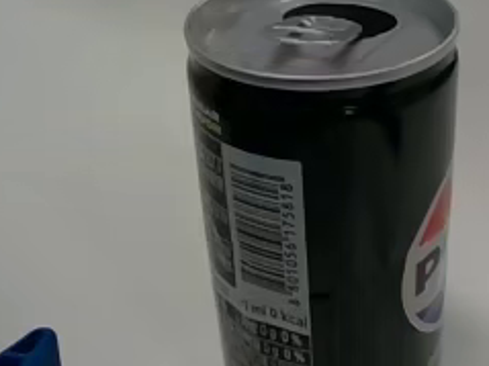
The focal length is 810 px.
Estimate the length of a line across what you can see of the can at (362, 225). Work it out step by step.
Real span: about 5.0 cm
Opposite edges: (204, 233), (449, 221)
Apparent span = sqrt((449 - 204)^2 + (233 - 221)^2) = 245 px
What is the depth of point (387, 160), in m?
0.143
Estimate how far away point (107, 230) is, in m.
0.265
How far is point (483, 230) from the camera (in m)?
0.264
